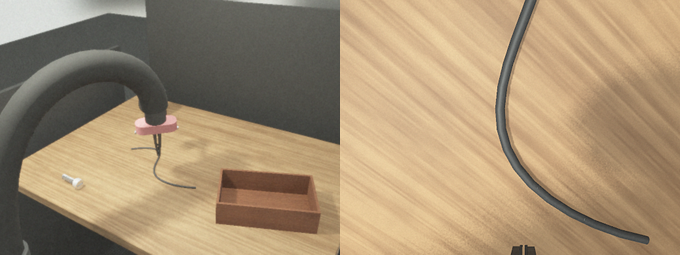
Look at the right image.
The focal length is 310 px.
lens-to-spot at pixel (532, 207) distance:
230 millimeters
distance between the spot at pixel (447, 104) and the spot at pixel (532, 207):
97 millimeters
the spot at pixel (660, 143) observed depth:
210 millimeters
